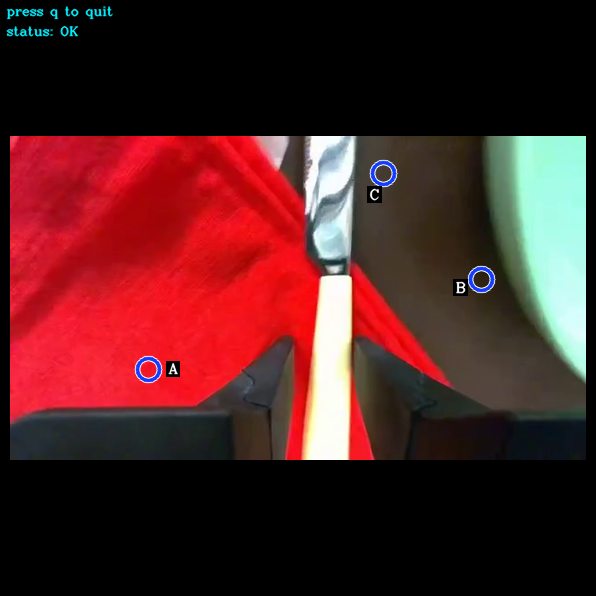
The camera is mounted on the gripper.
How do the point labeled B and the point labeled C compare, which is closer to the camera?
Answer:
The point labeled C.
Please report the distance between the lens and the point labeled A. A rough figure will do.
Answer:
10 centimetres.
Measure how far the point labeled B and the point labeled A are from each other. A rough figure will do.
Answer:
14 centimetres.
